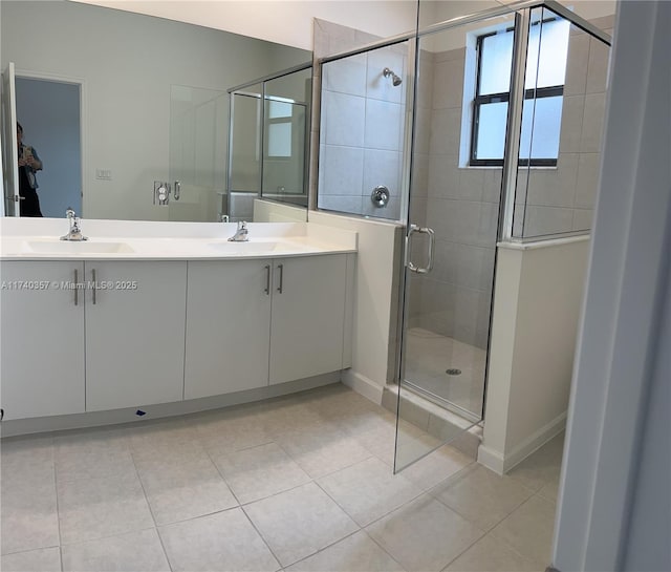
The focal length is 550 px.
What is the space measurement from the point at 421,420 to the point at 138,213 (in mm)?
1791

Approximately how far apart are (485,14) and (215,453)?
2.21 m

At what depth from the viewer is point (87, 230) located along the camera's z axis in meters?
2.79

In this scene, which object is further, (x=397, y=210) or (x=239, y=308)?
(x=397, y=210)

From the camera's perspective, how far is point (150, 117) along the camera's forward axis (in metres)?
2.80

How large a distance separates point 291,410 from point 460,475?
3.11 ft

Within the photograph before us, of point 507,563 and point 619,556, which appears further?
point 507,563

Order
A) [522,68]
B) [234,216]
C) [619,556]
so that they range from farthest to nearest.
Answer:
1. [234,216]
2. [522,68]
3. [619,556]

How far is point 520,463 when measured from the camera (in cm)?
244

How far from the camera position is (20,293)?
225cm

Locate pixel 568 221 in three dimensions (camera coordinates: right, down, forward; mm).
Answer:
(1105, -303, 2607)

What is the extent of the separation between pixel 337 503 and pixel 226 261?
122 centimetres

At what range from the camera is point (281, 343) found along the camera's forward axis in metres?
2.89

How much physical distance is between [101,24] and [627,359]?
2933mm

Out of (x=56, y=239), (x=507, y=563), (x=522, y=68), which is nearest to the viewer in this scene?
(x=507, y=563)

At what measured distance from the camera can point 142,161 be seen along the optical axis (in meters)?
2.82

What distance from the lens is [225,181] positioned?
313 cm

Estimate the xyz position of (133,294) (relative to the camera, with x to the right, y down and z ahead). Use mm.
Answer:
(-902, 37, 2459)

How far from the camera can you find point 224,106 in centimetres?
303

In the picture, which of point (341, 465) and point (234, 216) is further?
point (234, 216)

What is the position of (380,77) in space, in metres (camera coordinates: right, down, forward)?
(0.27, -1.26, 3.33)

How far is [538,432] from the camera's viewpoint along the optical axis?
2.58m

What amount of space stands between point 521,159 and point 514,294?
1.91 ft
